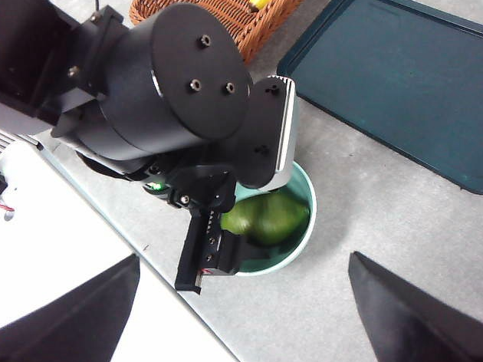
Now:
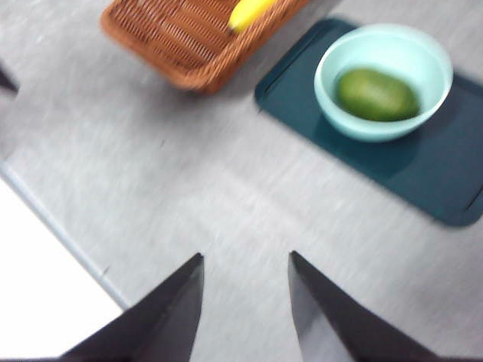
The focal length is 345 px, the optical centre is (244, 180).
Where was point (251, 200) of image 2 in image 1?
hidden
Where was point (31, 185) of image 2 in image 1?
[77, 171]
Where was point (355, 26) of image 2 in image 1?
out of view
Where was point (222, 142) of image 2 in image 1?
hidden
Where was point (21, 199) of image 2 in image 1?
[69, 184]
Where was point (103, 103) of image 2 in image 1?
hidden
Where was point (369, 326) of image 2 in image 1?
on the gripper
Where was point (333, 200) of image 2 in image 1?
[359, 172]
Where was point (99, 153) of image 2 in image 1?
hidden
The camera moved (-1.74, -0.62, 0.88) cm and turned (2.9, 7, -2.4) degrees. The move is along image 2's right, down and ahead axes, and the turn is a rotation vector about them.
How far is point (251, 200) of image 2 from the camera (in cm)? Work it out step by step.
Match in image 1: hidden, so can't triangulate
Depth by eye ≈ 36.4 cm
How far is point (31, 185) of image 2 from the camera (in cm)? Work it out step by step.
Match in image 1: (77, 171)
Lens distortion: small
With the camera's turn undone = (77, 171) rotated by (-2.9, -7, 2.4) degrees = (22, 180)
Shift in x = 22 − 31 = -9 px, too small to triangulate
Depth by eye ≈ 42.6 cm
